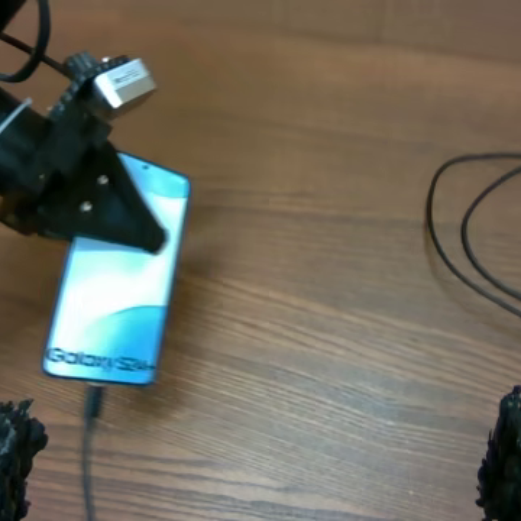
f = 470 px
How far off is the phone from the hand's fingertips (millimeters)?
Answer:
233 mm
